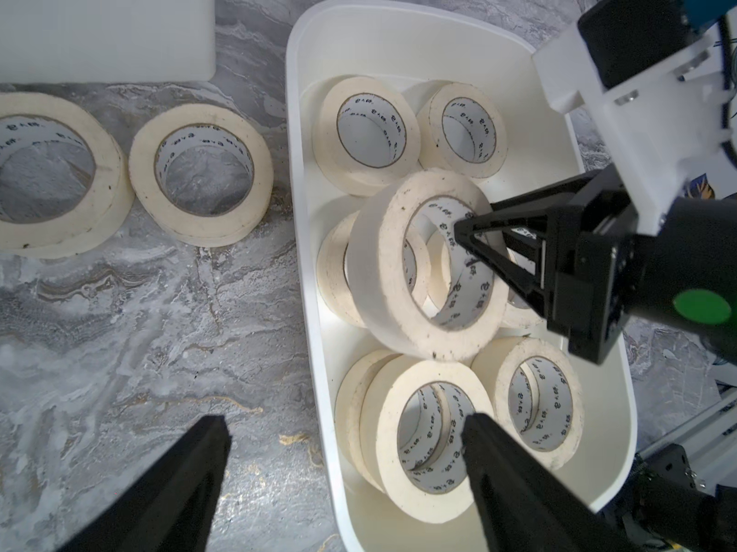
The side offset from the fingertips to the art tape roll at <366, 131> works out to 1.0 inches right.
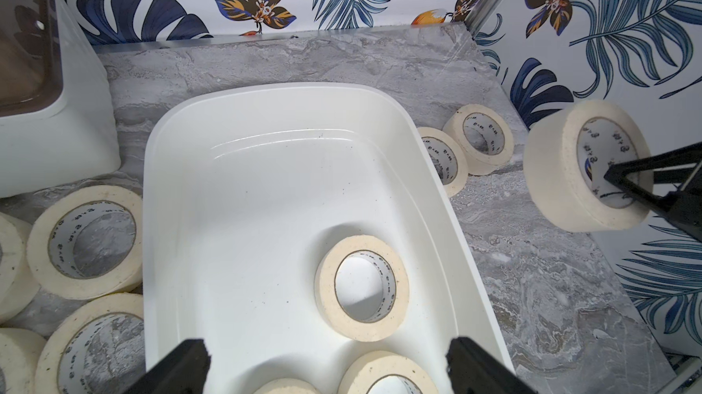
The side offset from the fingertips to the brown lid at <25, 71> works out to 9.3 inches left.
